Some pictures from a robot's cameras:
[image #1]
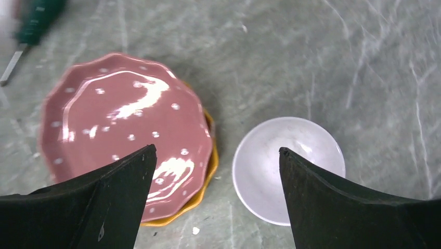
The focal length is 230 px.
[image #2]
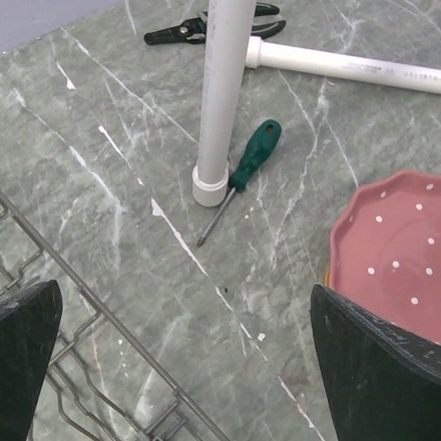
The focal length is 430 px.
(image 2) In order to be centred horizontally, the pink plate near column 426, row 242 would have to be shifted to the left.
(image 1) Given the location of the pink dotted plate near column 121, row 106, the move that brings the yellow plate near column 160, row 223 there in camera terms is 1.6 inches to the left, 5.4 inches up and 0.4 inches back.
